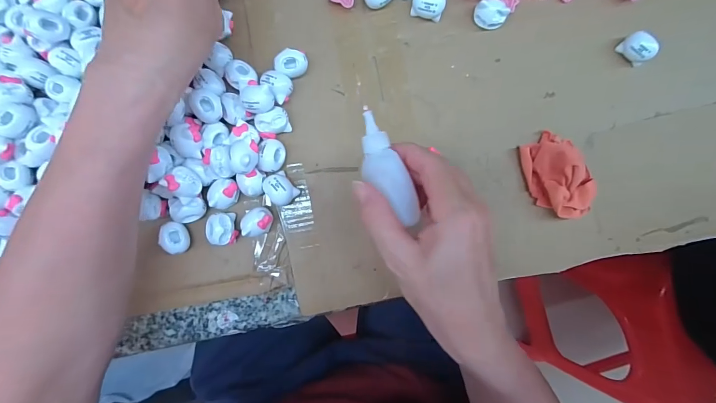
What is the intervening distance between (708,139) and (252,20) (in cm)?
40.6

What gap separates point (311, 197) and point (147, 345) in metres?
0.183

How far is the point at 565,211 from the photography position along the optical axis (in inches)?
11.61

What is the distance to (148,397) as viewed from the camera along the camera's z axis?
3.003ft

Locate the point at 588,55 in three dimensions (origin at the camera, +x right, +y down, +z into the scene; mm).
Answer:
(197, -125, 308)

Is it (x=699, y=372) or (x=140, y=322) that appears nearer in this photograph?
(x=140, y=322)

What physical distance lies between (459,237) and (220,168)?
0.182 meters

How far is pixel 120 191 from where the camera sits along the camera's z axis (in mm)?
213

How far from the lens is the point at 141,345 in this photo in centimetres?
29.9

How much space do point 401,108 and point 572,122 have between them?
0.147 m

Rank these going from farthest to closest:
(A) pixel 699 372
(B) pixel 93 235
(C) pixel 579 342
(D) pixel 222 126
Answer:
(C) pixel 579 342, (A) pixel 699 372, (D) pixel 222 126, (B) pixel 93 235

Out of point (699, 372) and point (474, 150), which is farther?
point (699, 372)

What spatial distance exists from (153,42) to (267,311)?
0.696 feet

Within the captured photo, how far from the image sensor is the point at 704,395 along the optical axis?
558mm

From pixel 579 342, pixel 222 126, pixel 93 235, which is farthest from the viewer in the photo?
pixel 579 342

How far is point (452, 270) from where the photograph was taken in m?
0.209

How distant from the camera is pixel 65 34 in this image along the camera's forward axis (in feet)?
0.884

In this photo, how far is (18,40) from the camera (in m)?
0.271

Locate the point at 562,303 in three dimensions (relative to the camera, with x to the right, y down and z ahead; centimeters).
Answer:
(57.4, 28.7, 101.2)

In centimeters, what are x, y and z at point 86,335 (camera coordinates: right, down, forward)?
(-16.1, 7.9, 21.5)

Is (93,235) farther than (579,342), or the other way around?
(579,342)

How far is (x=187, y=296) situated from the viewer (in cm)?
30.0

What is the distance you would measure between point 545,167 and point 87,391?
35.6 centimetres
